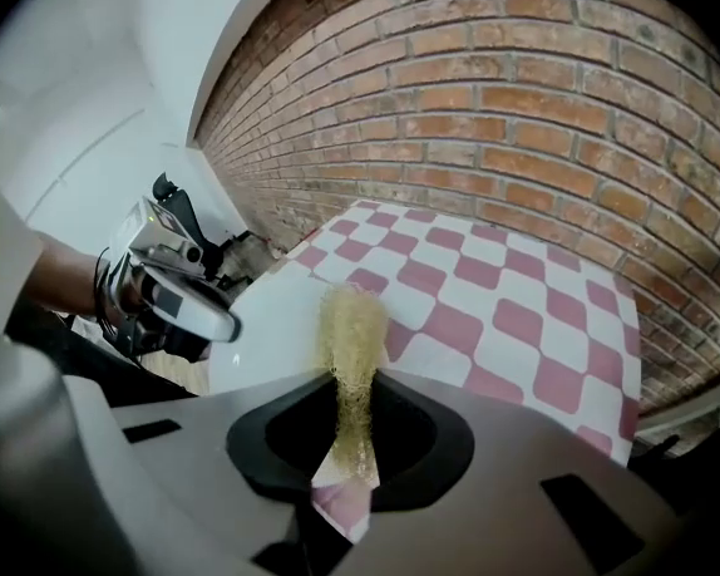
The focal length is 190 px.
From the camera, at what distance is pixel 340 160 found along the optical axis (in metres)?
0.539

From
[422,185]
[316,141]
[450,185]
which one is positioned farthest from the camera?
[316,141]

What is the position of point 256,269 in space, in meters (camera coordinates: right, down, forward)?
(-1.084, -0.187, 1.822)

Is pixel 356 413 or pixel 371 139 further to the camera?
pixel 371 139

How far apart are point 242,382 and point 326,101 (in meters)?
0.659

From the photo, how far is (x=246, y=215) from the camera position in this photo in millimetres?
1886

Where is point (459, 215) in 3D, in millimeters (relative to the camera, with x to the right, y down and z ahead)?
(253, -180, 426)

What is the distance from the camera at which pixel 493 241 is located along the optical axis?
0.359 metres

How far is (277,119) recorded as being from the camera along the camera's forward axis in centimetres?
54.7

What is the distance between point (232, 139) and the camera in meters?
0.868

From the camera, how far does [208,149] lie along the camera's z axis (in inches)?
50.66

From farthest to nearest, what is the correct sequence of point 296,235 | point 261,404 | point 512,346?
1. point 296,235
2. point 512,346
3. point 261,404

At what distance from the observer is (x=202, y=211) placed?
1.848 meters

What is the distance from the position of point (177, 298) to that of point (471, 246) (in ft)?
1.523

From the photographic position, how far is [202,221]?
6.275 feet

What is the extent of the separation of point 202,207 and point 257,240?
0.850 metres

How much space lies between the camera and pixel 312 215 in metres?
0.915

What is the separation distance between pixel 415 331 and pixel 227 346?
0.808 ft

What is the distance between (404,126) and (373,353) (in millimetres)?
483

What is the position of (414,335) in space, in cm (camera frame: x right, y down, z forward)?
(8.3, 7.3, 28.1)

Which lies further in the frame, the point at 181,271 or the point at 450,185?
the point at 450,185

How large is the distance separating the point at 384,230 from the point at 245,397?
0.455 m

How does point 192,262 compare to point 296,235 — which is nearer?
point 192,262
